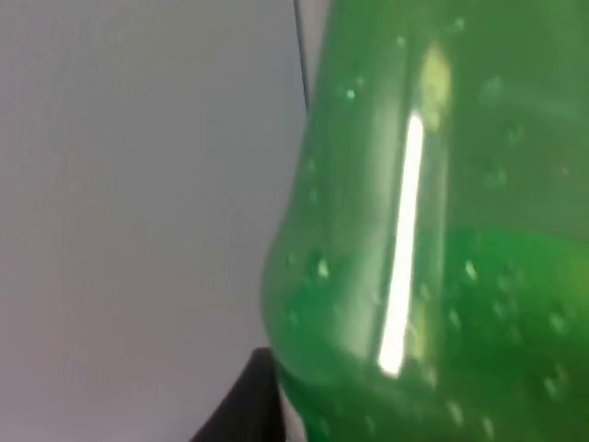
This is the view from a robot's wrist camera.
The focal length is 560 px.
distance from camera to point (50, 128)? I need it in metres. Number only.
0.207
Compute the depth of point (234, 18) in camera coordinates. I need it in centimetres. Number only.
22.9
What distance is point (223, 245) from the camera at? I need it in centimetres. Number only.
25.9
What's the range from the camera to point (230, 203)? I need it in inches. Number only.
10.0
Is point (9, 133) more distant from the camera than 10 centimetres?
Yes
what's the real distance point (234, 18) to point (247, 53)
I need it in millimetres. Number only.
14
